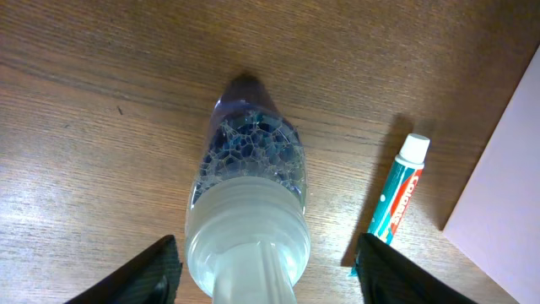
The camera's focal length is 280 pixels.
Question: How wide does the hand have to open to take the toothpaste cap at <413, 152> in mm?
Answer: 18

